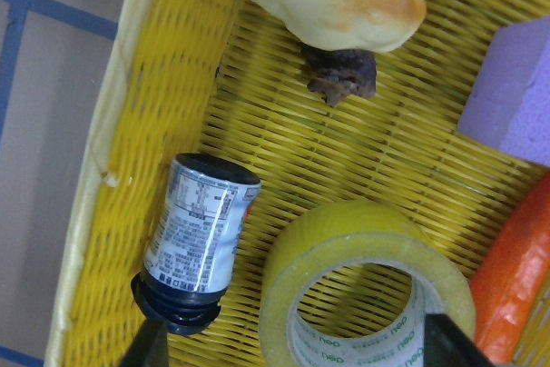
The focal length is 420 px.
teleop check: sideways distance from claw to the yellow basket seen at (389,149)? Reply in plain English. Answer: The left/right displacement of the yellow basket relative to the tool tip is 6.3 cm to the right.
Gripper-to-tape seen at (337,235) alignment offset, please. Reply in plain English. Answer: For a straight-on approach to the tape, shift the end effector 2.5 cm to the right and 2.3 cm up.
From the hand camera, give the yellow basket's vertical offset from the gripper centerline. Reply in plain English. Answer: In the wrist camera image, the vertical offset of the yellow basket from the gripper's pointing line is 6.4 cm up.
Robot self-check: advance 5.3 cm in gripper direction; still short of the yellow basket? Write 1 for yes and 0 for no. Answer: 1
How far forward, along the gripper's axis, is the tape from the tips of the jaws? Reply in plain English. Answer: Looking down the gripper's axis, the fingertips are behind the tape by 5.2 cm.
